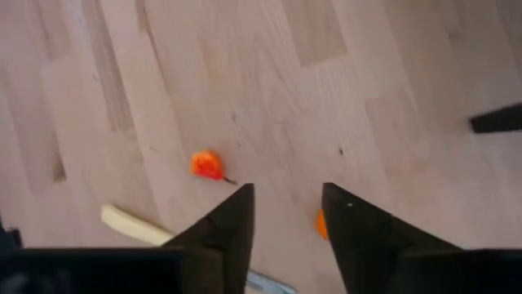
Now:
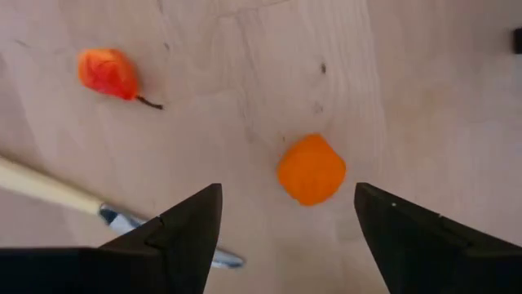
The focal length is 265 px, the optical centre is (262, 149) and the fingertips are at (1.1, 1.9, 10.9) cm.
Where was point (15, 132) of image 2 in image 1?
[145, 203]
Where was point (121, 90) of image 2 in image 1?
[214, 174]
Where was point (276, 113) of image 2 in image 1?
[311, 181]
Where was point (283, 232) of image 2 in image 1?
[322, 267]
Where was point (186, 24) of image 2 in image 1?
[251, 130]
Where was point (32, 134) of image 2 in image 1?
[155, 203]
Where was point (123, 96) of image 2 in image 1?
[214, 178]
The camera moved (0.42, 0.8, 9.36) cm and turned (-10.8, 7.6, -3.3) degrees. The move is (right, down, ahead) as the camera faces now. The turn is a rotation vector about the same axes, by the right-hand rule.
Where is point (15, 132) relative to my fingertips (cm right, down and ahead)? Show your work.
In image 1: (145, 203)
Lens distortion: small
With the camera's turn undone = (145, 203) rotated by (10.8, -7.6, 3.3) degrees = (101, 146)
Disparity in x = 101 - 15 = 86 px
Pixels from centre = 101 - 262 = -161 px
Depth = (focal length * move right - pixels from centre * move ahead) / disparity = (265 * 0.42 - (-161) * 9.36) / 86 = (111.3 - (-1506.96)) / 86 = 1618.26 / 86 = 18.8 cm
Right of the camera: about -17.7 cm
Down from the camera: about -1.2 cm
Offset = (right, down, depth) - fingertips = (-17.7, -1.2, 18.8) - (1.1, 1.9, 10.9) = (-18.8, -3.1, 7.9) cm
If I closed now, would that point be between the fingertips? no
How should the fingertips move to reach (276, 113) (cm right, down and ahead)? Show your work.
In image 1: (311, 181)
Lens distortion: small, but the parallax is too slight for a reliable depth
Estimated depth: about 17.9 cm
Right of the camera = (x - centre x) * depth / focal length = (276 - 262) * 17.9 / 265 = 0.9 cm
Down from the camera = (y - centre y) * depth / focal length = (113 - 149) * 17.9 / 265 = -2.4 cm
Offset = (right, down, depth) - fingertips = (0.9, -2.4, 17.9) - (1.1, 1.9, 10.9) = (-0.2, -4.3, 7.0) cm
If I closed now, would that point be between the fingertips? no
